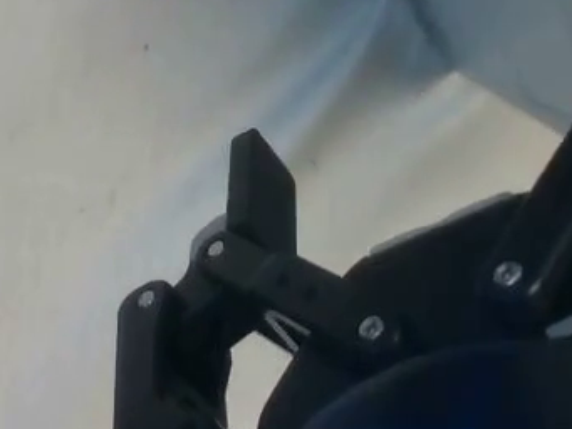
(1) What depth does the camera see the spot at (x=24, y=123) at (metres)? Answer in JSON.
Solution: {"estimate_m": 0.533}
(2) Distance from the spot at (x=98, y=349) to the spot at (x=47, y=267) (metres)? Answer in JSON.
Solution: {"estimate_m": 0.063}
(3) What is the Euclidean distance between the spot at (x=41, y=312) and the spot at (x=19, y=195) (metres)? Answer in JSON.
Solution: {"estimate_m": 0.073}
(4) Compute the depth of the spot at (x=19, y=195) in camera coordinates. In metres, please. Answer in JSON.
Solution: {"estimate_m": 0.548}
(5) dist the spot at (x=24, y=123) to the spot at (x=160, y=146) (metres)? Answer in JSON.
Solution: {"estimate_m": 0.074}
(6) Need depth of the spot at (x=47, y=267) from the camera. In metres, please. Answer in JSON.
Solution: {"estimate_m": 0.570}
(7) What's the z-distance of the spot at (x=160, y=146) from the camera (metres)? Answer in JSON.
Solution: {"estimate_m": 0.563}
